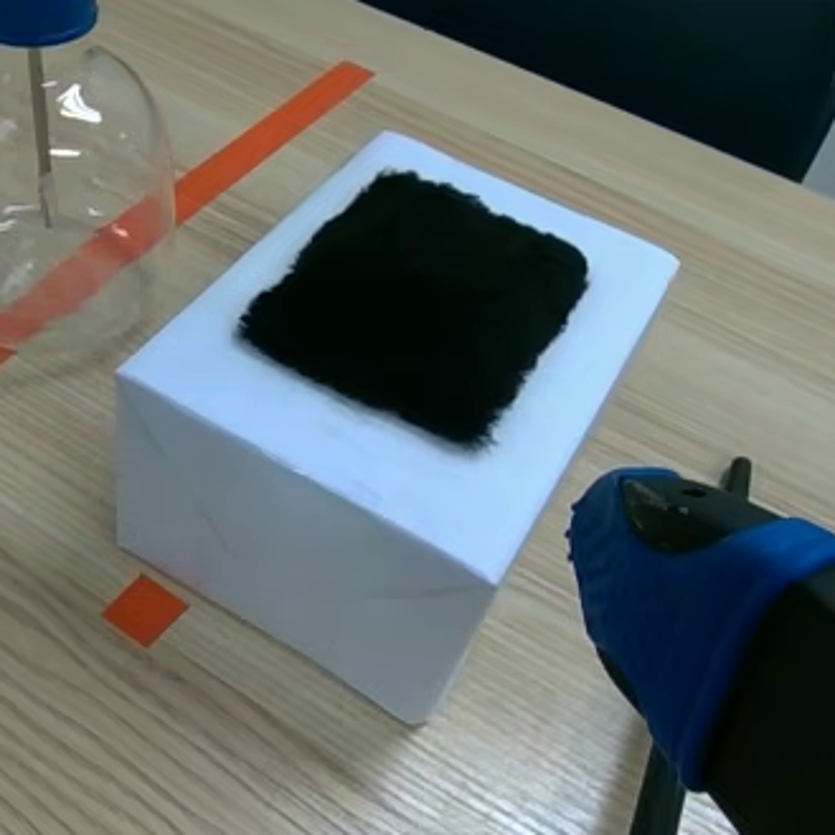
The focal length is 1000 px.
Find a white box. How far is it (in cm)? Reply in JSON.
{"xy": [359, 539], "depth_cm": 24.7}
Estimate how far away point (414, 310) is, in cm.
27.8
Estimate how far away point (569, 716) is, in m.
0.300
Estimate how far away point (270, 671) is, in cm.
29.9
